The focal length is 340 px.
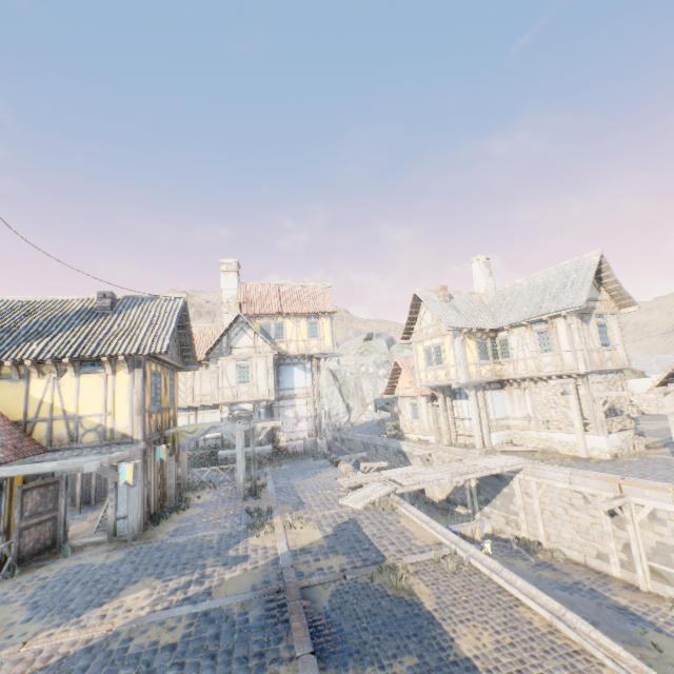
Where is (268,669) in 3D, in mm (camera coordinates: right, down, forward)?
(-1042, 5018, 5090)

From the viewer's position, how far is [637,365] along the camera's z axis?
3441 cm

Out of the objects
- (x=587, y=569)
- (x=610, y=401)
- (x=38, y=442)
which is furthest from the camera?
(x=610, y=401)

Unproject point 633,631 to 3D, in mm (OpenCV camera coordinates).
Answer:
(8350, 8291, 9492)

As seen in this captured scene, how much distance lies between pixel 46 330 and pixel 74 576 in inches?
313

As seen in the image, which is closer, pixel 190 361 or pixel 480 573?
pixel 480 573

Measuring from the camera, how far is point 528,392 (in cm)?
1919

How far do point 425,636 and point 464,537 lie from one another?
5.13 metres

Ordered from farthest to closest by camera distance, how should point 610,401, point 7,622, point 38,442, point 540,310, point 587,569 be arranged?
point 540,310
point 610,401
point 587,569
point 38,442
point 7,622

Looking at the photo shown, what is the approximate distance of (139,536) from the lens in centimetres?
1073

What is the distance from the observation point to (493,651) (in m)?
5.10

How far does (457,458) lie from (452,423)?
402 cm

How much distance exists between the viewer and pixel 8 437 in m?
9.75

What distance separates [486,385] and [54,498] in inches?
798

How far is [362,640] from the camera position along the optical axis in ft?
18.2

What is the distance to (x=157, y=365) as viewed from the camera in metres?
13.5

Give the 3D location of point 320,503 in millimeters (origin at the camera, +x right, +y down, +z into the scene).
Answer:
(-609, 6230, 12578)

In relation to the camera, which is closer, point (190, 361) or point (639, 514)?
point (639, 514)

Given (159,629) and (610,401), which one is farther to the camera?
(610,401)

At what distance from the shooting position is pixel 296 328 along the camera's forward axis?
24406mm

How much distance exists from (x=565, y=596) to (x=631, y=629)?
185cm

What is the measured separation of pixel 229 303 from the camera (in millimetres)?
25375

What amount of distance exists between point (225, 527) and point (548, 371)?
16593mm
